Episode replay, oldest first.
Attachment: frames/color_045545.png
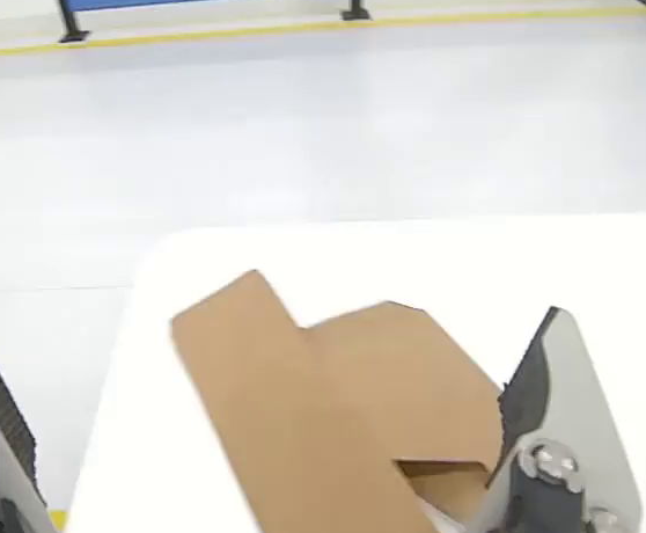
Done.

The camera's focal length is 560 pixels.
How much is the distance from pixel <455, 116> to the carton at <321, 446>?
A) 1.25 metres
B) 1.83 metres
B
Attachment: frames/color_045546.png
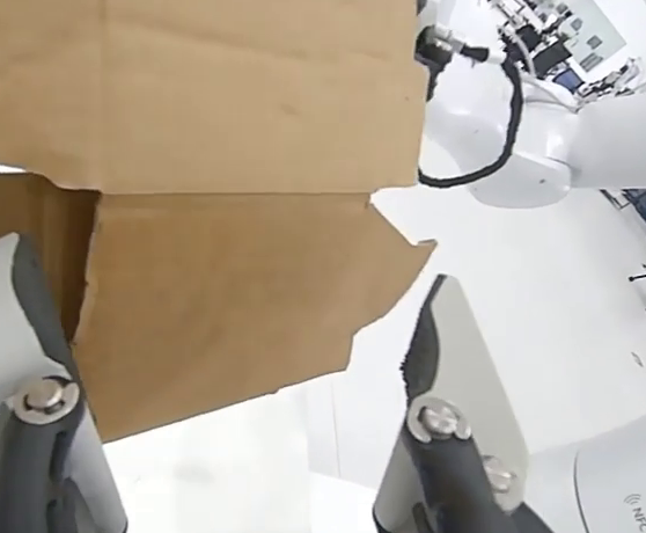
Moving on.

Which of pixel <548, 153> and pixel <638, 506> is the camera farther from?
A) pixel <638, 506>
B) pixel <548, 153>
B
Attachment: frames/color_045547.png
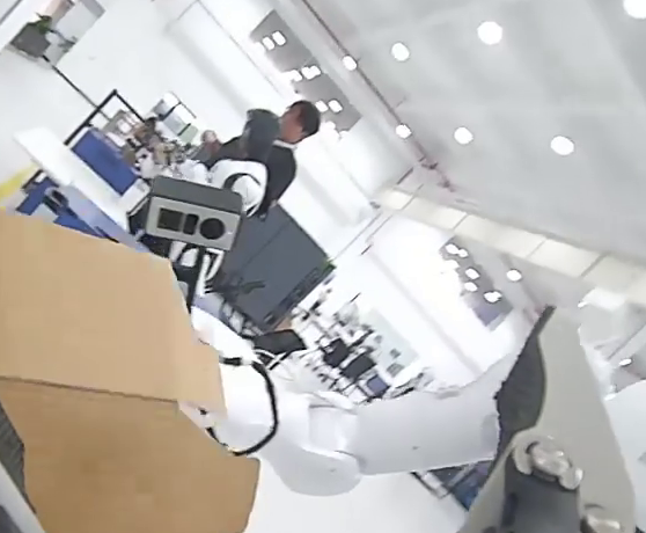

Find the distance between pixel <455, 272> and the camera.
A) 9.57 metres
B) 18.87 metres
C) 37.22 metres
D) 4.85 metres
A
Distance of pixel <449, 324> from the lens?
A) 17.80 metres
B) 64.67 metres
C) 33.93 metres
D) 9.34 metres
D
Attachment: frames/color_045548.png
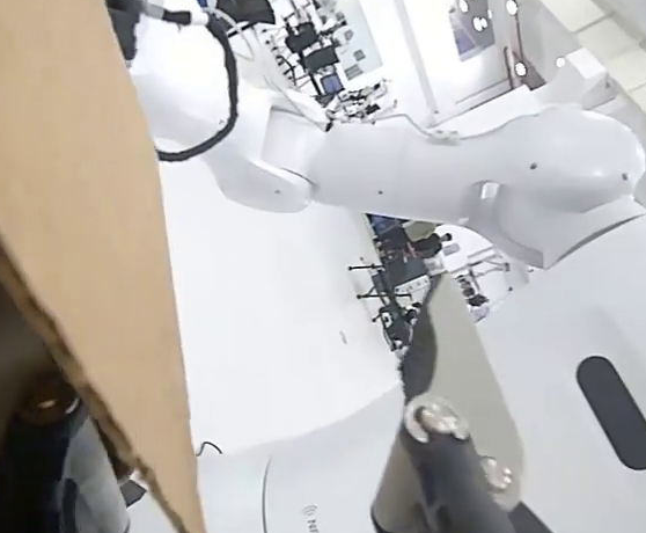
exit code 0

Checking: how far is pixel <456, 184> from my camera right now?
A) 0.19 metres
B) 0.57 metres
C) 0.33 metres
B
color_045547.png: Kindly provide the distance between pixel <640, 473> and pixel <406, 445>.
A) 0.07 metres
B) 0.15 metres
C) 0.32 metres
C
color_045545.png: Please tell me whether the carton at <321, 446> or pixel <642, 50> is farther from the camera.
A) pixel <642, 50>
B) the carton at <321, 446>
A
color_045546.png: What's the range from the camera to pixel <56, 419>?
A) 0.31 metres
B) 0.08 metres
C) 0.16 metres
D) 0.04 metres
B
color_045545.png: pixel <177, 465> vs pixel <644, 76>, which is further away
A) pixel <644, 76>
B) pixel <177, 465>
A
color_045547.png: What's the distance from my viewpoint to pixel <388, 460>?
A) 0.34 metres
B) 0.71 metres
B
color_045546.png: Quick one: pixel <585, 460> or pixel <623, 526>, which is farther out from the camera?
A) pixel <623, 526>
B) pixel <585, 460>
B
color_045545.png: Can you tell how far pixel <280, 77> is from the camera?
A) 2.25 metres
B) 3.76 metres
A
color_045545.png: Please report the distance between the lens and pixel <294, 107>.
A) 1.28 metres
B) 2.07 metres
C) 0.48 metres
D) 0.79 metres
B
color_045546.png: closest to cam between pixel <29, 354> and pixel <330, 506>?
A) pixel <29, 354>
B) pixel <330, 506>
A
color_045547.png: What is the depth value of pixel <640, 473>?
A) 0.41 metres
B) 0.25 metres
A
